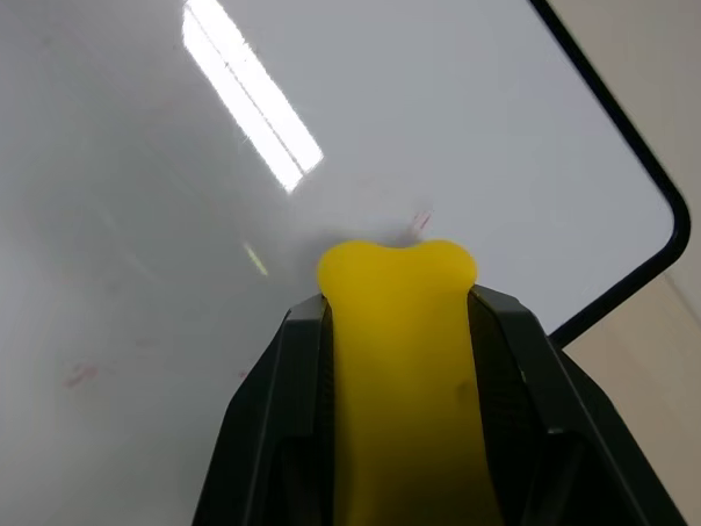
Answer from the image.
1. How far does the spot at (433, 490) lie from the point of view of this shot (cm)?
~7.6 centimetres.
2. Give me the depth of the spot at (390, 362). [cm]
~8.7 centimetres.
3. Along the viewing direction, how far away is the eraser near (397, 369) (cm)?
~8.6 centimetres.
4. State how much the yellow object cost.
Can't tell from the photo.
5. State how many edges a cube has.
A cube has twelve edges.
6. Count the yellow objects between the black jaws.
There is one yellow object between the jaws.
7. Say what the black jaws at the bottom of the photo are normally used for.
Gripping and holding objects.
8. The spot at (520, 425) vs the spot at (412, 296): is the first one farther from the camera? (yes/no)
No.
